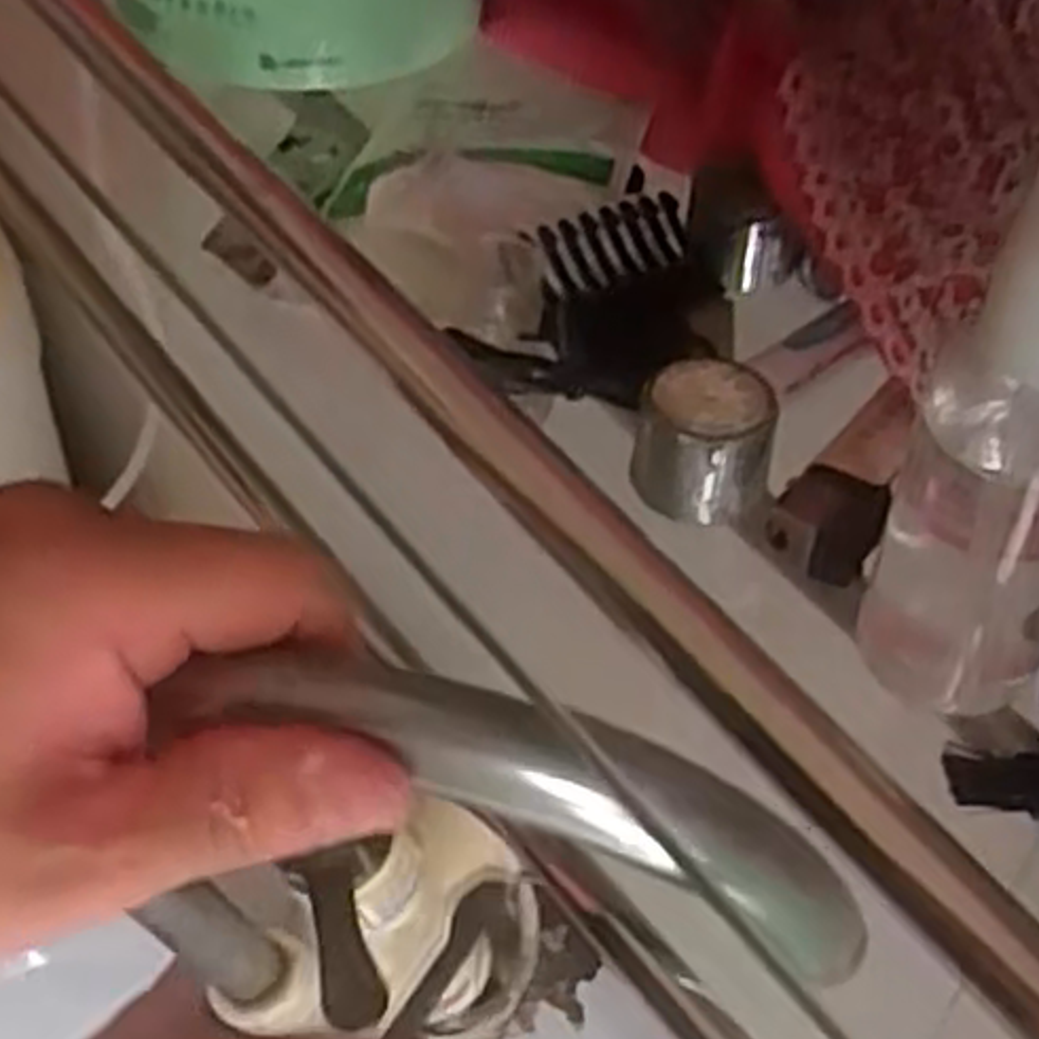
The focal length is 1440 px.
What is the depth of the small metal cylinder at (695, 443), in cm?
24.4
